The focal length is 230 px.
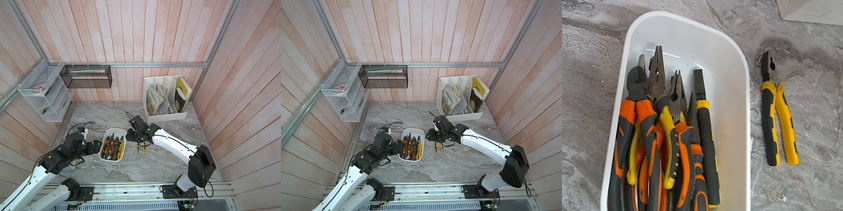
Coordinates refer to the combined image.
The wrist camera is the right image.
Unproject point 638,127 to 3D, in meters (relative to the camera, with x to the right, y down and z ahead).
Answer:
(-0.069, 0.022, 0.237)

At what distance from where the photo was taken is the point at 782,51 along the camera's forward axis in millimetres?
456

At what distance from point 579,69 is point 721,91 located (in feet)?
0.62

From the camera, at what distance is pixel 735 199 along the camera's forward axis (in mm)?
282

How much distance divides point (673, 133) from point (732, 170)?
92 mm

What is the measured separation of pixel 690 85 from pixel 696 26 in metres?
0.08

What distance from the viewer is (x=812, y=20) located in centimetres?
51.0

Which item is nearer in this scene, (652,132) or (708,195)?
(652,132)

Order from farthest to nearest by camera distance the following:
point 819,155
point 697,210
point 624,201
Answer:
point 819,155, point 697,210, point 624,201

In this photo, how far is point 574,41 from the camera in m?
0.26

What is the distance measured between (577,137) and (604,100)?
52mm

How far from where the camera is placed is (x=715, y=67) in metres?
0.34

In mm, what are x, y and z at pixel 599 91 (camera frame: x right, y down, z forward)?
(-128, -16, 266)

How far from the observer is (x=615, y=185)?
210mm

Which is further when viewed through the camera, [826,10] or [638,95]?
[826,10]

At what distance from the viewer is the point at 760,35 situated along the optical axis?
17.15 inches

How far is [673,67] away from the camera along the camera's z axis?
0.33m
